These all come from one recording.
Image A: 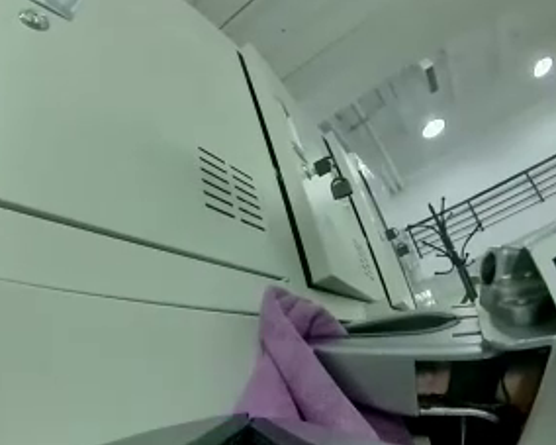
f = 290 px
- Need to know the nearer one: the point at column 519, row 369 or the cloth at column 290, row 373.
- the point at column 519, row 369
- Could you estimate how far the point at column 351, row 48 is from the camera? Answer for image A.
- 151.3 centimeters
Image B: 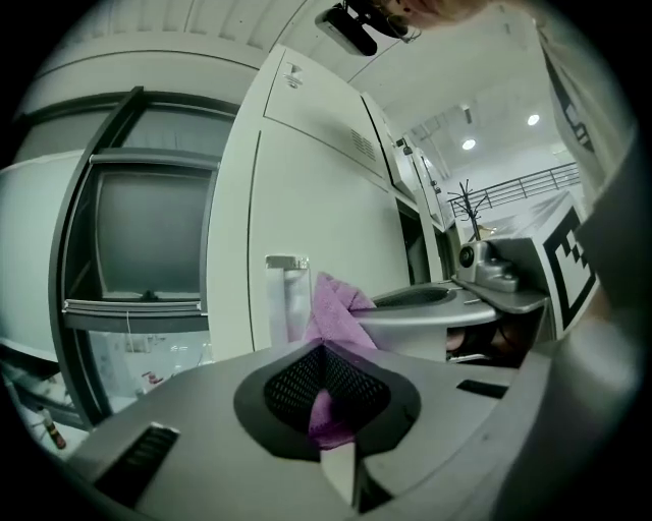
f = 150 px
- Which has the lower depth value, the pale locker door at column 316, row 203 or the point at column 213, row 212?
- the point at column 213, row 212
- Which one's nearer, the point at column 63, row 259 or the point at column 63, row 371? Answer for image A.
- the point at column 63, row 371
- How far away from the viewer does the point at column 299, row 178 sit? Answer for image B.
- 15.7 centimeters
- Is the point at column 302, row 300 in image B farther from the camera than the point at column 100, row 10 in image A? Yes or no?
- no
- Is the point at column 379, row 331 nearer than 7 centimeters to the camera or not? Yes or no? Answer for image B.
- no
